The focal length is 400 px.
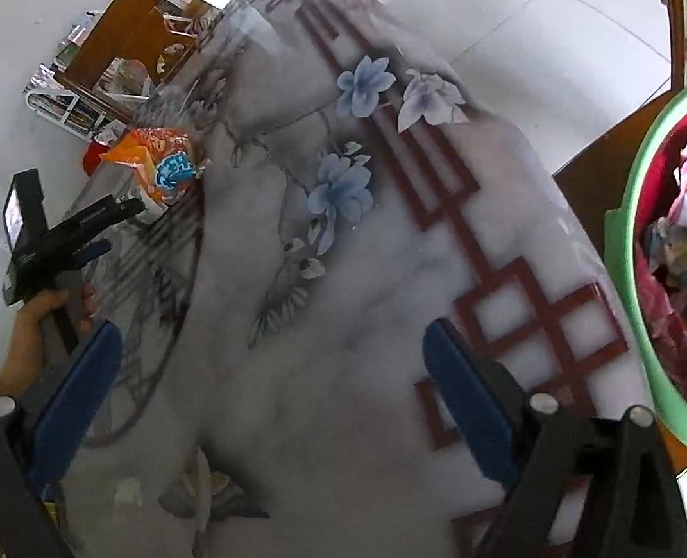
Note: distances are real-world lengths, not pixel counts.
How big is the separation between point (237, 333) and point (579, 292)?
0.723 feet

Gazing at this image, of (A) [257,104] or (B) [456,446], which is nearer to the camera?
(B) [456,446]

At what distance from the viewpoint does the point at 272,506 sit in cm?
20.9

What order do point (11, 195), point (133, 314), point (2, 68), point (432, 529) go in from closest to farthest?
point (432, 529), point (11, 195), point (133, 314), point (2, 68)

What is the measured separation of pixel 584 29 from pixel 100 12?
206.4 centimetres

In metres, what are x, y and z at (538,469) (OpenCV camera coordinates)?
(0.038, 0.037, 0.062)

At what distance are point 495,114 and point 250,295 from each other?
0.682 feet

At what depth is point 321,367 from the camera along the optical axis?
0.22 metres

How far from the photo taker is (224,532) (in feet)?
0.73

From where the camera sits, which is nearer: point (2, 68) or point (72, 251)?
point (72, 251)

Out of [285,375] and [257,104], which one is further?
[257,104]

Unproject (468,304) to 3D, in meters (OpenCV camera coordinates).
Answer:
(0.059, 0.013, 0.181)

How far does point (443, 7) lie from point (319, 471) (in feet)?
5.31

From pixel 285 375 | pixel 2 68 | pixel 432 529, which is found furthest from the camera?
pixel 2 68

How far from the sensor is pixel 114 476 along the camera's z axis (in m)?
0.32

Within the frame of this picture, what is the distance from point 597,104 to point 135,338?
3.700 feet

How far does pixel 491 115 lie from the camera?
0.709 ft

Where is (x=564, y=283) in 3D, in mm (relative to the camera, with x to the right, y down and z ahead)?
(98, 6, 155)

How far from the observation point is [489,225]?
7.28 inches

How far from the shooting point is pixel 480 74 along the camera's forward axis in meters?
1.08

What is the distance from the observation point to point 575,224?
17.2 centimetres

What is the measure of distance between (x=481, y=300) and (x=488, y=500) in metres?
0.09

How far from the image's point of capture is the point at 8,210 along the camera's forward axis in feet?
0.91
